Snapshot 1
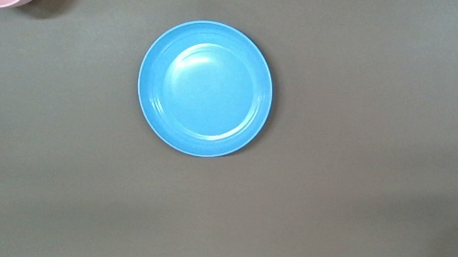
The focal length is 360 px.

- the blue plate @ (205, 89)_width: 8 in
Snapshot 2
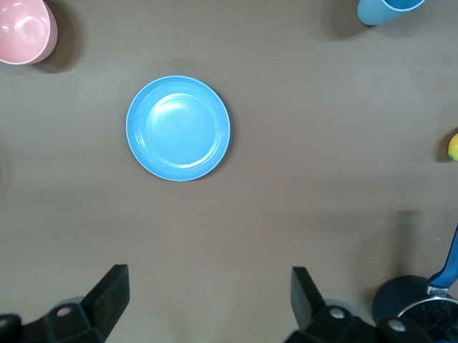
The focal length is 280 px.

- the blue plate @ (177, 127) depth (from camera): 21 in
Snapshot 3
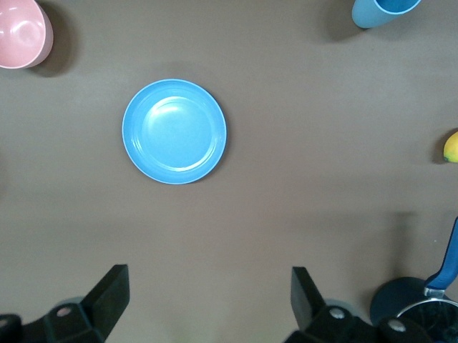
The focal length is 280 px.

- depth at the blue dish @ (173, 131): 21 in
